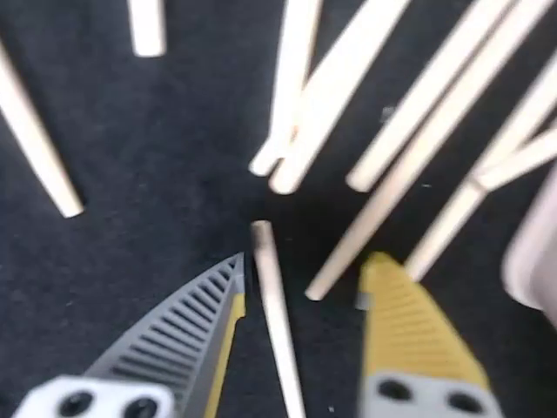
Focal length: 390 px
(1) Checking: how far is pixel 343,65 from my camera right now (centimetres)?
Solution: 8.6 centimetres
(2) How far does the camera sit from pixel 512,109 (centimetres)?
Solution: 9.1 centimetres
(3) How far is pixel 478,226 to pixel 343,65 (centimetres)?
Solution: 5.8 centimetres
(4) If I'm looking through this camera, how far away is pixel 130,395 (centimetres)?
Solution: 7.2 centimetres
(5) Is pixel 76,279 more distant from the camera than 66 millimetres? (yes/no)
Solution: yes
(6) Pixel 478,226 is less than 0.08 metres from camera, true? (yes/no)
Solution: no
